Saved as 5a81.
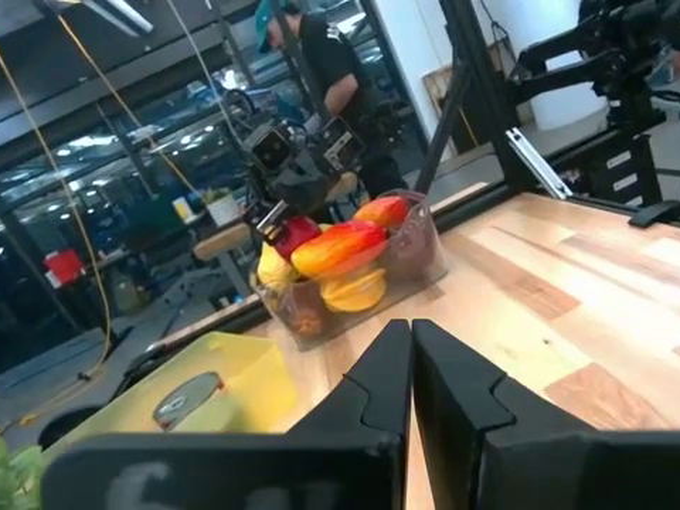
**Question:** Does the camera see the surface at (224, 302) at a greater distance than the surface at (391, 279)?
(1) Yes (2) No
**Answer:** (1)

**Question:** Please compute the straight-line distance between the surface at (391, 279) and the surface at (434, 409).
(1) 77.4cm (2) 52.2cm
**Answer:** (2)

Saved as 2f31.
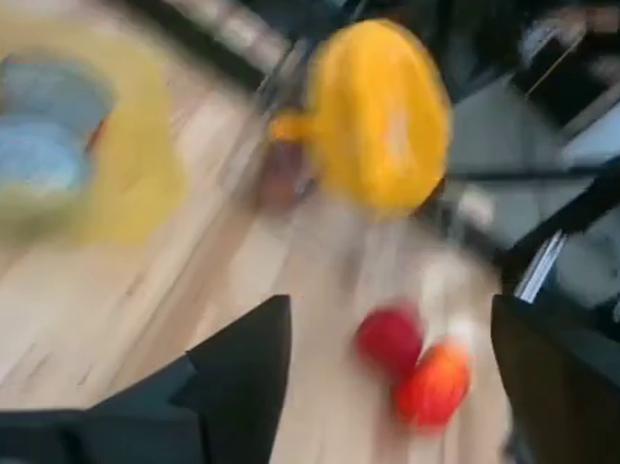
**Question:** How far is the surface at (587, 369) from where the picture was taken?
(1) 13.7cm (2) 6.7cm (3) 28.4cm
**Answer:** (2)

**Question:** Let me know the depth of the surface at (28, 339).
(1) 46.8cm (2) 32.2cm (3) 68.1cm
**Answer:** (2)

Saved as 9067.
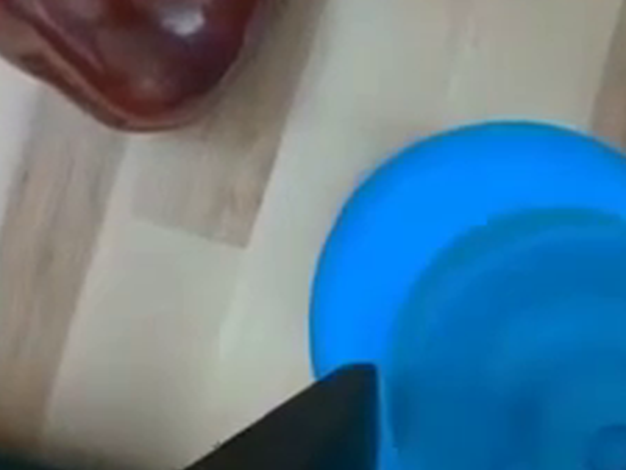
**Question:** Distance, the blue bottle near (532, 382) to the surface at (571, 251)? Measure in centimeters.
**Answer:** 1.6cm

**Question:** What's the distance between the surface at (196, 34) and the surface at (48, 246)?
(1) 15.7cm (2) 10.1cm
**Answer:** (2)

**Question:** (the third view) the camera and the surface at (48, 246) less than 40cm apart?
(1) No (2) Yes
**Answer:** (2)

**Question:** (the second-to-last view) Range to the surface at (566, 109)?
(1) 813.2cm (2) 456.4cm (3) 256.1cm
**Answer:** (2)

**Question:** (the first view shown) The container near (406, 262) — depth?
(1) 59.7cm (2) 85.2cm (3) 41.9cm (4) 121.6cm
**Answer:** (1)

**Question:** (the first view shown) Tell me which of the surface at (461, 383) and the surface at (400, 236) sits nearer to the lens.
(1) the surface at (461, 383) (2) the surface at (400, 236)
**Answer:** (1)

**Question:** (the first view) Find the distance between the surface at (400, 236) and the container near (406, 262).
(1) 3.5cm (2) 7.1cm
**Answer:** (1)

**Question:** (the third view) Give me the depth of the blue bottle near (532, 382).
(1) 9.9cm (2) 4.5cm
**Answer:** (1)

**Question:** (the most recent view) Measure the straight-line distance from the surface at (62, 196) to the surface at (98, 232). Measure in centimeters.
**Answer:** 1.5cm

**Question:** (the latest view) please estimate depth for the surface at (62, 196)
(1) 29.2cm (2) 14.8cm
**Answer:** (1)

